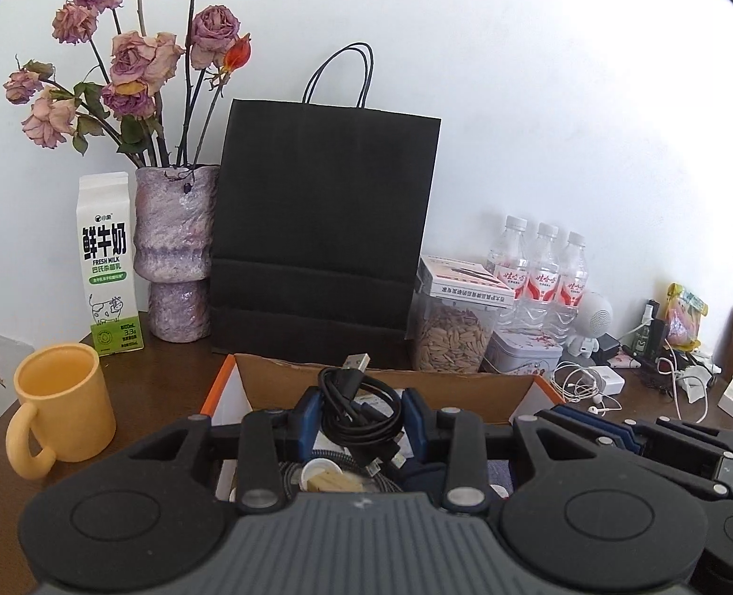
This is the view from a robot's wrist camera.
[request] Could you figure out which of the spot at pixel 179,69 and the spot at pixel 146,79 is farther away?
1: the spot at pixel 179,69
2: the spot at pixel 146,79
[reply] 1
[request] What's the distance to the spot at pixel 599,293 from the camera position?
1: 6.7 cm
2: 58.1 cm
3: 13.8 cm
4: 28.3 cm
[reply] 2
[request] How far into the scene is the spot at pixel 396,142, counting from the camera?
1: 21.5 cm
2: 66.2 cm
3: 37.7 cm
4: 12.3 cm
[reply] 3
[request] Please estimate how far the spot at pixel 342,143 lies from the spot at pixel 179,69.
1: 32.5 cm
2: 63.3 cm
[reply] 1
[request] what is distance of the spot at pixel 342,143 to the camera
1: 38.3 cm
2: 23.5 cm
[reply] 1
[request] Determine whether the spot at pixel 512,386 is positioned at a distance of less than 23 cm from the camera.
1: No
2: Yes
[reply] 1
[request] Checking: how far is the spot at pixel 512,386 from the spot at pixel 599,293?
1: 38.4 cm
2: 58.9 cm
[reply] 1
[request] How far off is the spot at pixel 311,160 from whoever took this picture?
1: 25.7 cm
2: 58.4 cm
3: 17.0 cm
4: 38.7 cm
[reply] 4
